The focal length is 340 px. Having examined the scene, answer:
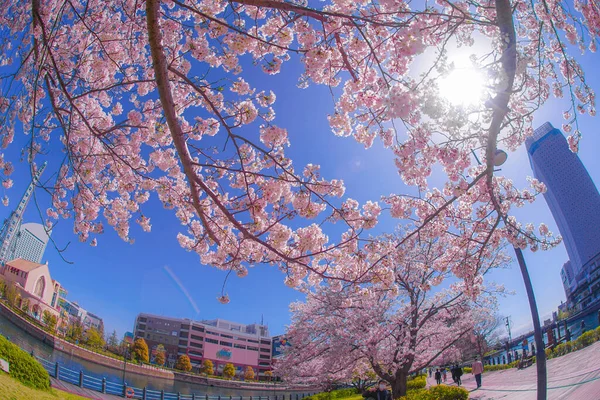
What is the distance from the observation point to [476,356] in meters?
35.3

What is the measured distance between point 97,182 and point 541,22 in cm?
677

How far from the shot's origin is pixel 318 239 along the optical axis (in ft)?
15.7

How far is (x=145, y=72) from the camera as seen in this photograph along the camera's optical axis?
18.0 feet

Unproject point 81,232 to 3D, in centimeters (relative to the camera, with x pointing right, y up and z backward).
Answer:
(-384, -57, -591)

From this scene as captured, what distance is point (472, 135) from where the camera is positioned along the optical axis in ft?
12.8

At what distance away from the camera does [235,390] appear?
4756 cm

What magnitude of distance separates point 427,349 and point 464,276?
720 cm

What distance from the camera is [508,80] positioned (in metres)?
3.34

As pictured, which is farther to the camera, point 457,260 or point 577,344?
point 577,344

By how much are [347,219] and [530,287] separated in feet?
12.2

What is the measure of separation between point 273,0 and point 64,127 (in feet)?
11.0

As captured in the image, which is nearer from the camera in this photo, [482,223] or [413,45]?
[413,45]

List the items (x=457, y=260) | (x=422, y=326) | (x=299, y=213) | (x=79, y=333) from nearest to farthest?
(x=299, y=213) < (x=457, y=260) < (x=422, y=326) < (x=79, y=333)

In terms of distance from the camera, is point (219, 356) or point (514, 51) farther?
point (219, 356)

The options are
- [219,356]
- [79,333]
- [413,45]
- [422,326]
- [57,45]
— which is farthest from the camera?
[219,356]

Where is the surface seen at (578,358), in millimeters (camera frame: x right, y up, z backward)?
(10007, -5695, -12078)

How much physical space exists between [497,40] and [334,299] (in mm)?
8894

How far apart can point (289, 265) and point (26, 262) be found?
70.2 m

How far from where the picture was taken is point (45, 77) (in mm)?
4531

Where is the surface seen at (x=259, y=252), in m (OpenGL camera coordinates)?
(-0.62, -0.80, -5.14)

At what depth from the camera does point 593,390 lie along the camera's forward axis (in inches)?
245

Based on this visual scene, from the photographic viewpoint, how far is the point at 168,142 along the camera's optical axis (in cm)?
517
